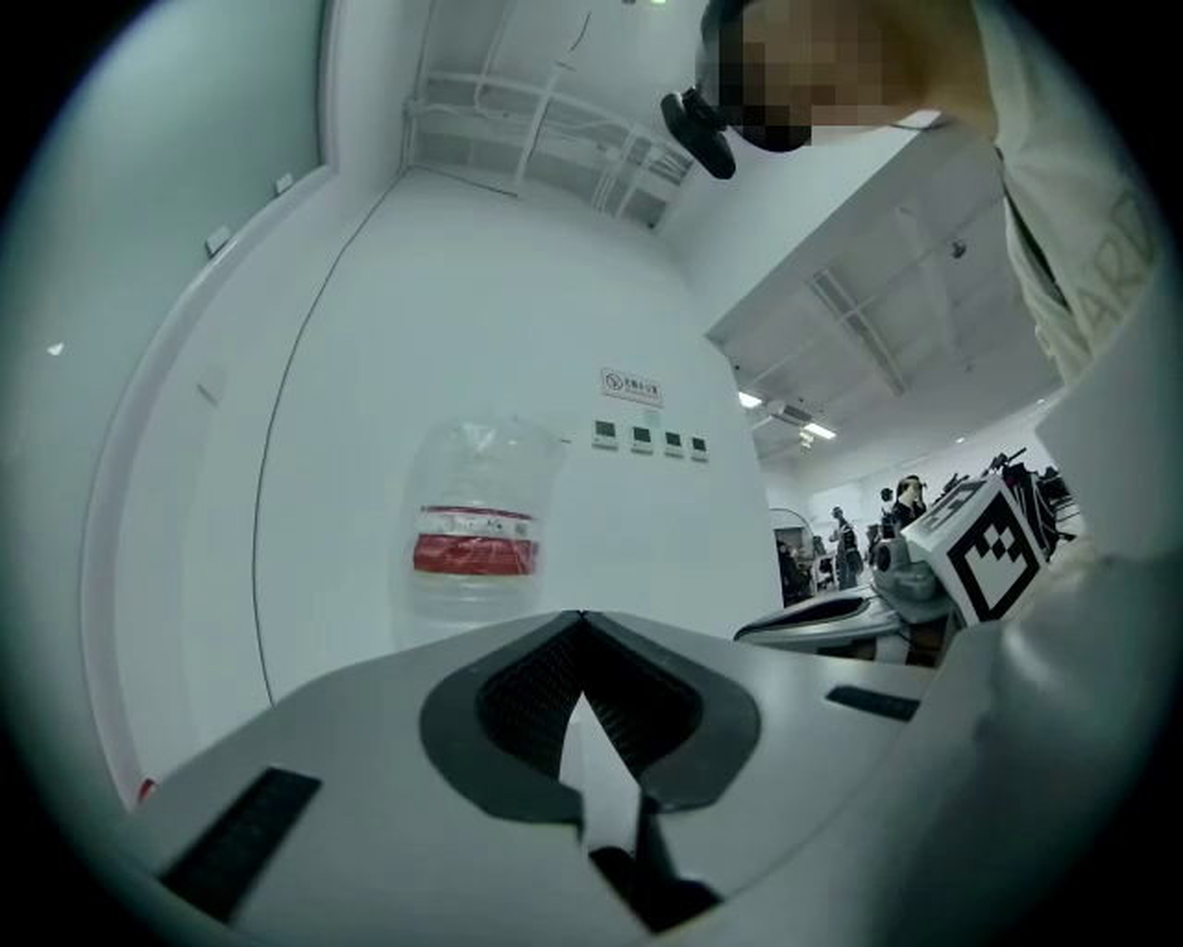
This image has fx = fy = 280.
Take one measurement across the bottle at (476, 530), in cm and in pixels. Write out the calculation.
True span ≈ 23.0 cm
Opposite edges: (408, 519), (541, 542)
Span in pixels = √((541 - 408)² + (542 - 519)²) = 135 px
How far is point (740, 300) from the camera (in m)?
1.212
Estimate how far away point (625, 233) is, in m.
1.590
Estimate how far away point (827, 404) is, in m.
4.504
